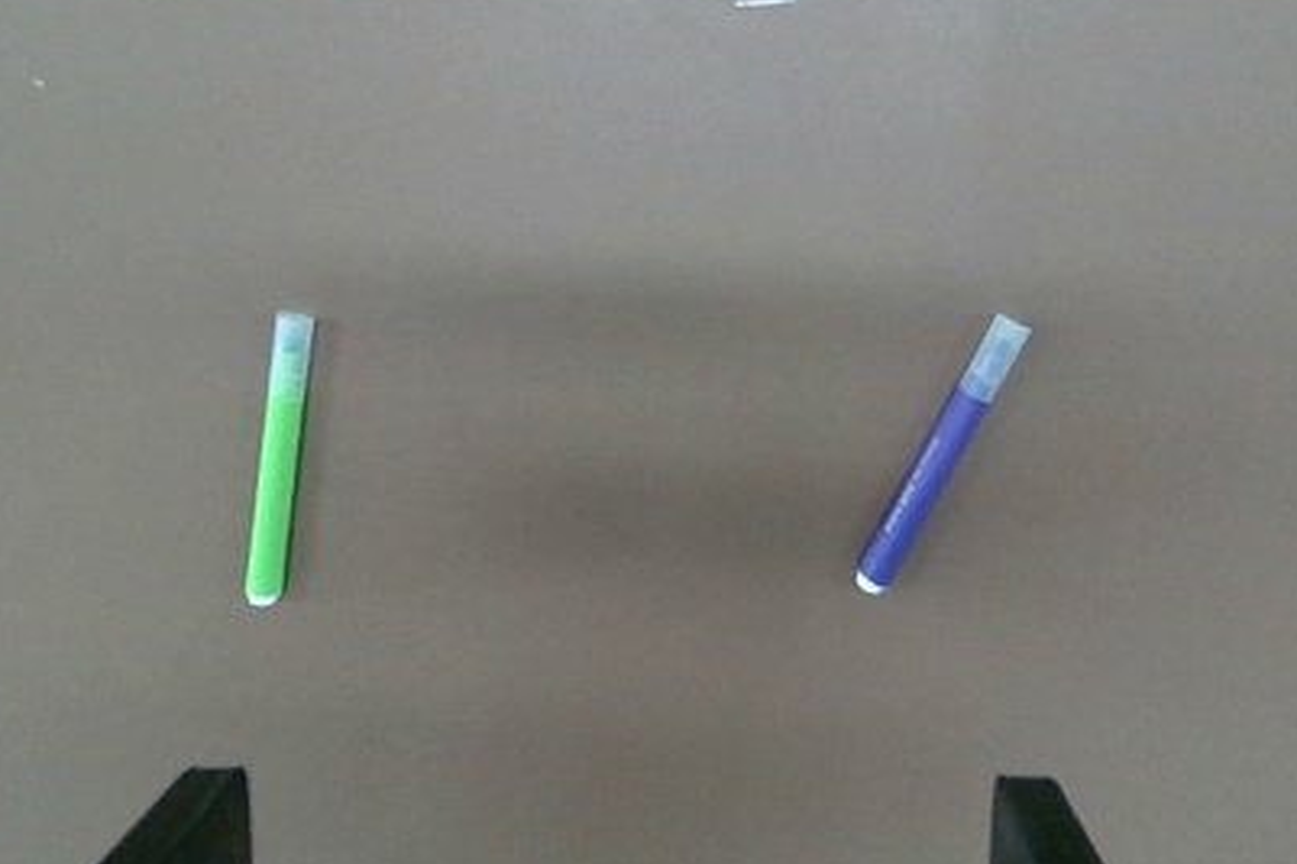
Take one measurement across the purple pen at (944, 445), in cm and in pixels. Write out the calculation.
Real size ≈ 13.7 cm
Opposite edges: (864, 591), (1012, 322)
Apparent size = √((1012 − 864)² + (591 − 322)²) = 307 px
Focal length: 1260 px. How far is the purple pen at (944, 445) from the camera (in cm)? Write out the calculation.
Depth = focal length × real size / apparent size = 1260 × 13.7 / 307 = 56.2 cm
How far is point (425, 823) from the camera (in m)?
0.604
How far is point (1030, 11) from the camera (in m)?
0.504
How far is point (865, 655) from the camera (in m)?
0.574
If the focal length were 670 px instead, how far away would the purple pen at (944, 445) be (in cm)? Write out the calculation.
Depth = focal length × real size / apparent size = 670 × 13.7 / 307 = 29.9 cm
